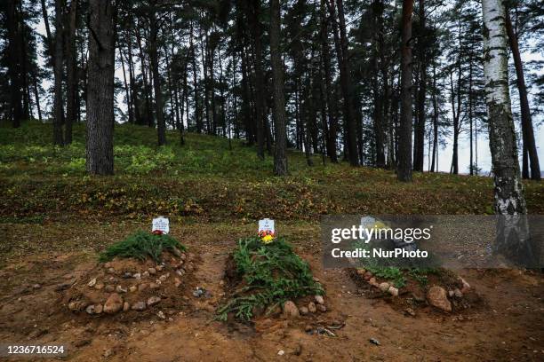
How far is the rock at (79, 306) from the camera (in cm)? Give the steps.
Endpoints: (68, 306), (88, 305)
Actual span ≈ 22.7 cm
Span in pixels = √((88 - 68)² + (306 - 305)²) = 20 px
Focal length ≈ 320 px
Depth = focal length × actual span / span in pixels = 320 × 22.7 / 20 = 363.2 cm
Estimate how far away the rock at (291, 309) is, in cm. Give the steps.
Endpoints: (291, 300), (291, 317)
Actual span ≈ 19.5 cm
Span in pixels = 317 - 300 = 17 px
Depth = focal length × actual span / span in pixels = 320 × 19.5 / 17 = 367.1 cm
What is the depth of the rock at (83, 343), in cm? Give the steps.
Endpoints: (74, 345), (91, 339)
Actual span ≈ 17.4 cm
Span in pixels = √((91 - 74)² + (345 - 339)²) = 18 px
Depth = focal length × actual span / span in pixels = 320 × 17.4 / 18 = 309.3 cm
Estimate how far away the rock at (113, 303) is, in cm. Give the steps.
Endpoints: (113, 293), (113, 313)
Actual span ≈ 22.8 cm
Span in pixels = 313 - 293 = 20 px
Depth = focal length × actual span / span in pixels = 320 × 22.8 / 20 = 364.8 cm
